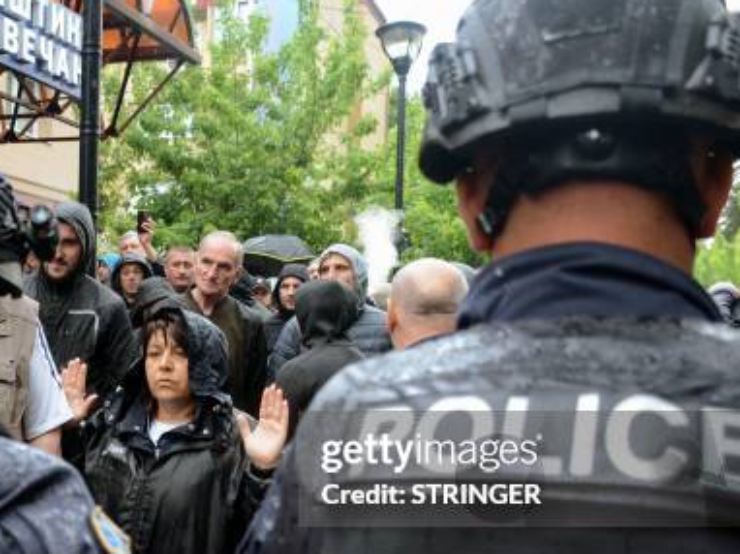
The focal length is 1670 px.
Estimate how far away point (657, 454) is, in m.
2.470
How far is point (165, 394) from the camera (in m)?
3.748
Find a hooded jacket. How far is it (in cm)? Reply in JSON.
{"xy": [175, 492], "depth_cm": 363.1}
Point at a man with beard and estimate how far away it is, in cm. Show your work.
Location: (82, 305)
Opposite edges: (57, 206), (107, 394)
Size in the image = √((107 - 57)² + (394 - 206)²) = 195 px
Physical size ≈ 49.1 cm
Distance from the camera = focal length · physical size / size in the image = 1670 · 49.1 / 195 = 420.5 cm
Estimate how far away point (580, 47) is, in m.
2.514
